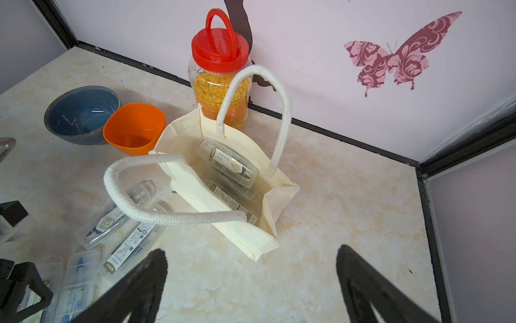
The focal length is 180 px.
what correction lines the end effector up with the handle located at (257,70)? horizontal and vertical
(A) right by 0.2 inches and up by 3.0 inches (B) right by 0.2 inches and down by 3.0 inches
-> (A)
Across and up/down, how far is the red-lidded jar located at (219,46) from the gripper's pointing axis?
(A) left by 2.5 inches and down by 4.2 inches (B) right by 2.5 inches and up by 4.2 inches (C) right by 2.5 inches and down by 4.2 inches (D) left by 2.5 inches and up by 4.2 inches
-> (D)
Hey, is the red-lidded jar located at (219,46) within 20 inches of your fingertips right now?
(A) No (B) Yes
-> (B)
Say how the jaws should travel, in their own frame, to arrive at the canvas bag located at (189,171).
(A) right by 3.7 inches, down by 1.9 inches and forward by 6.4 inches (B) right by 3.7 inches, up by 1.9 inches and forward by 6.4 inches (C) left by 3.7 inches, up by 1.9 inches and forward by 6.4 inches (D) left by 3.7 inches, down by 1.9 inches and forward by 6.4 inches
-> (D)
